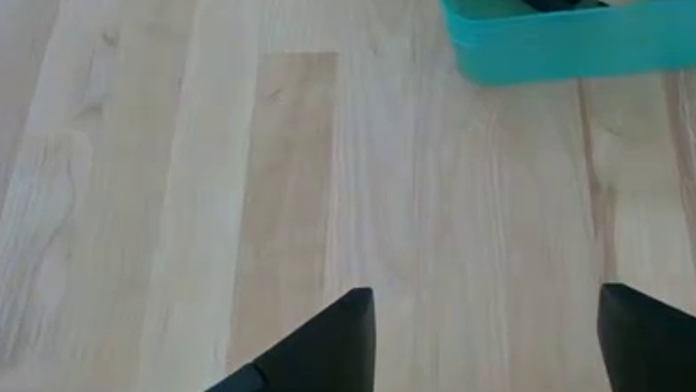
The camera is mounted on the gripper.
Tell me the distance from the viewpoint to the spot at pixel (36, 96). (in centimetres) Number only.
37.7
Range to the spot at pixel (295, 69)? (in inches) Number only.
13.7
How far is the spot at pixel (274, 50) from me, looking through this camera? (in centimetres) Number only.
35.6
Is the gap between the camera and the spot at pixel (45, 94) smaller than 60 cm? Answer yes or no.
yes
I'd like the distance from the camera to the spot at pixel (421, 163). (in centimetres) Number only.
31.0
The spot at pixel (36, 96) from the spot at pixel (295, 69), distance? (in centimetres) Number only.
16.1
